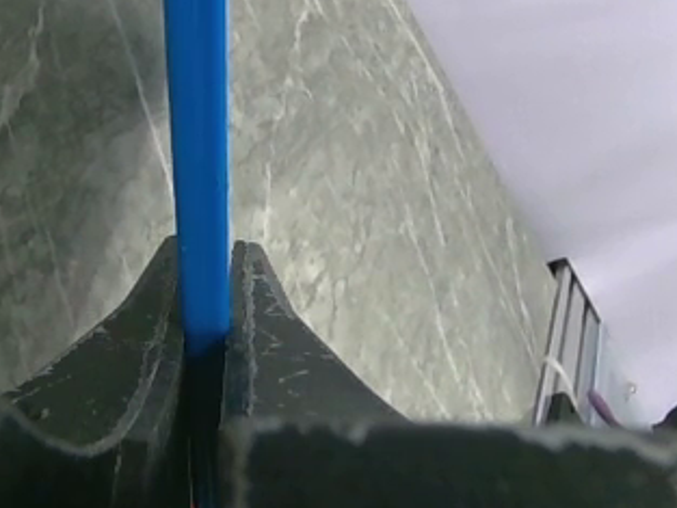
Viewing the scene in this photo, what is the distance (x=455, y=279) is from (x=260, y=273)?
471 mm

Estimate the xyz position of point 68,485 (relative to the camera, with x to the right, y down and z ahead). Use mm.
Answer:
(-14, 12, 45)

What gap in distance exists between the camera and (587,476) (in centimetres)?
3.5

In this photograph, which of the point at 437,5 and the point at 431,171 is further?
the point at 437,5

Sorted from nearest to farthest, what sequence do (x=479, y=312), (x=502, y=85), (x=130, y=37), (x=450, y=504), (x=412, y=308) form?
(x=450, y=504) < (x=130, y=37) < (x=412, y=308) < (x=479, y=312) < (x=502, y=85)

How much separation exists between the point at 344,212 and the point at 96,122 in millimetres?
188

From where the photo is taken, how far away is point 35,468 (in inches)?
1.65

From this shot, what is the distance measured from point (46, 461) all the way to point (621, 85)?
75.6 cm

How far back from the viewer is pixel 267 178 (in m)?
0.425

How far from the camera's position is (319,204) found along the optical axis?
0.461 m

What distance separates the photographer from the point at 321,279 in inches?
17.16

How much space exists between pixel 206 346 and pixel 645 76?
705 millimetres

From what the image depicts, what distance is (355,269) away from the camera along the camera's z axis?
0.473m

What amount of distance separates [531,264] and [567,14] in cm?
21.5

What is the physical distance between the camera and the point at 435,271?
0.565 metres

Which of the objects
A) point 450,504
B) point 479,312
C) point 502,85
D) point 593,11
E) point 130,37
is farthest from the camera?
point 502,85

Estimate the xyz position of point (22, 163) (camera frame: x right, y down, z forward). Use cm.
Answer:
(-11.1, -3.2, 28.7)

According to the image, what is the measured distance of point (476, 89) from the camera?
770mm

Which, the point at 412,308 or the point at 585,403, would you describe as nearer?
the point at 412,308

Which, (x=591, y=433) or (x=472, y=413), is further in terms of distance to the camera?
(x=472, y=413)

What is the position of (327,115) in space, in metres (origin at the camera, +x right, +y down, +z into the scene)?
(-0.007, -0.084, 0.508)

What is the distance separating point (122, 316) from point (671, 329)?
2.662 feet

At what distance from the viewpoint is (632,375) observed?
873mm
